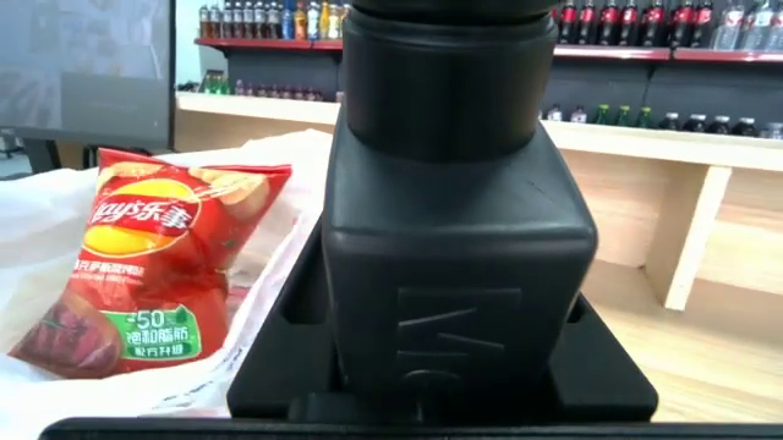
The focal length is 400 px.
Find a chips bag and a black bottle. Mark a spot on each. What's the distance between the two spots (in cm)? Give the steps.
Chips bag: at (135, 318), depth ≈ 24.0 cm
Black bottle: at (460, 238), depth ≈ 5.4 cm
Difference across the image ≈ 17.2 cm
Depth difference = 24.0 − 5.4 = 18.6 cm
Distance = √(difference across the image² + depth difference²) = √(17.2² + 18.6²) = 25.3 cm
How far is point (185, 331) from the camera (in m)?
0.252
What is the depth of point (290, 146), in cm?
38.0
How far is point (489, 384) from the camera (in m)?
0.072
